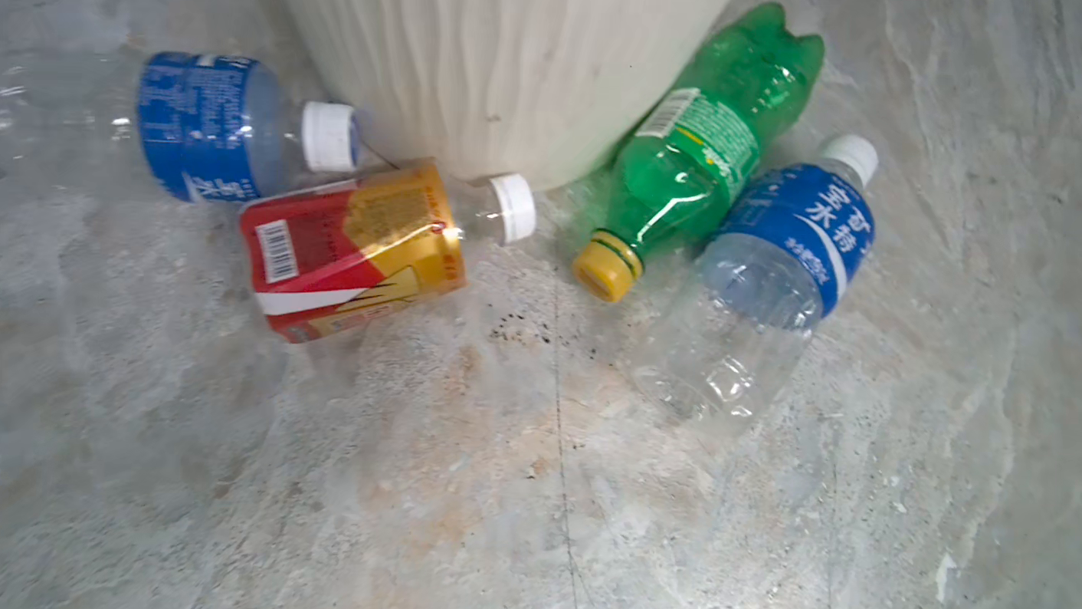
Q1. Give the pixel coordinates of the red bottle.
A1. (x=352, y=248)

Q2. Ignore everything else; how wide is the green bottle? (in centimeters) Just the number.
A2. 5.8

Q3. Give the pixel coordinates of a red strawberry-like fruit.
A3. Not in the image

Q4. Locate a blue bottle and estimate the distance from the camera (centimeters).
A4. (x=197, y=125), 22.4cm

